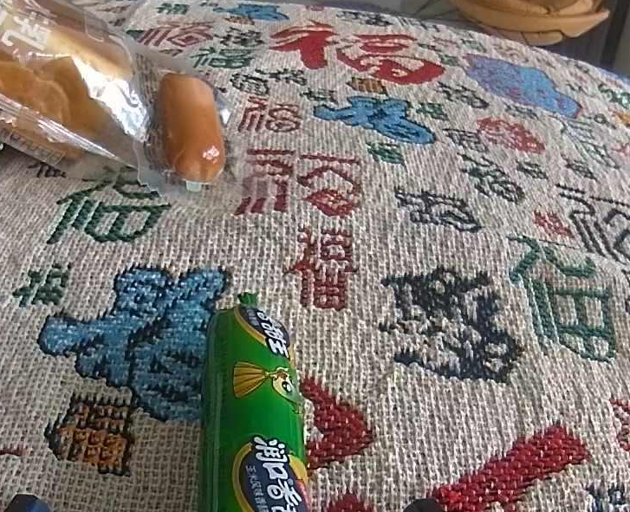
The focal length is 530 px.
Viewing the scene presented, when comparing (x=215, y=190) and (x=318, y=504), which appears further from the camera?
(x=215, y=190)

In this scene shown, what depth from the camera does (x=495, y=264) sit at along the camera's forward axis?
0.606ft

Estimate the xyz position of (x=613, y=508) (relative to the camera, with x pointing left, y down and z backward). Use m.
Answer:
(-0.088, 0.064, -0.121)

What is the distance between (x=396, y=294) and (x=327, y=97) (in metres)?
0.15

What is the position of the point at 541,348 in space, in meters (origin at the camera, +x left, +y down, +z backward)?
(-0.075, 0.027, -0.163)

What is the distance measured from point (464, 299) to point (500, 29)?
1729 millimetres

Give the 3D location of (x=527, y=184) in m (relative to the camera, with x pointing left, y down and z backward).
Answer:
(-0.102, -0.037, -0.242)

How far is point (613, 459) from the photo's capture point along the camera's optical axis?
0.13 meters

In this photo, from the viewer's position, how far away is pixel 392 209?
19.5cm

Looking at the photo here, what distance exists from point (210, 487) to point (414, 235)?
118mm

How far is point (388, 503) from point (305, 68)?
0.27m

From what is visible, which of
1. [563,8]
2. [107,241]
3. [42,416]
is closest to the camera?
[42,416]

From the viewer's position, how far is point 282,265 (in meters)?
0.17

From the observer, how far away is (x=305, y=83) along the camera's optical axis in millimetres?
296

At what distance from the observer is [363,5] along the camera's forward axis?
2.43 meters

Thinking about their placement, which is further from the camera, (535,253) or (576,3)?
(576,3)

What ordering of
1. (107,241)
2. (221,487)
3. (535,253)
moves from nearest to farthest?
1. (221,487)
2. (107,241)
3. (535,253)

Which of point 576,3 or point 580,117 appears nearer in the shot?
point 580,117

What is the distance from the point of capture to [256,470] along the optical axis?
96mm

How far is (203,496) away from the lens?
9.7 cm

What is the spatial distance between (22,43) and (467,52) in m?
0.34

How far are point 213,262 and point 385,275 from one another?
56 millimetres

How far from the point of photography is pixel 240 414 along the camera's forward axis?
0.11 meters
